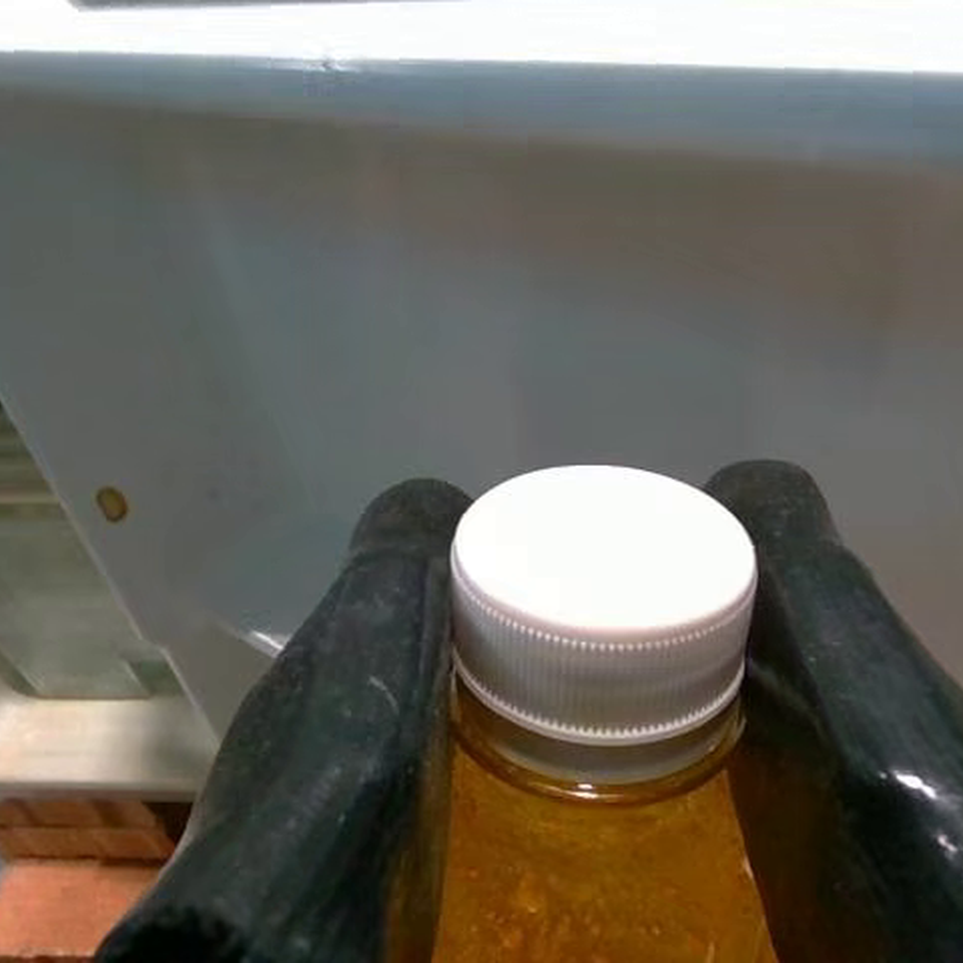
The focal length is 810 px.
the white cap grasp width (mm) ... 26
distance camera to the white cap (mm) ... 66
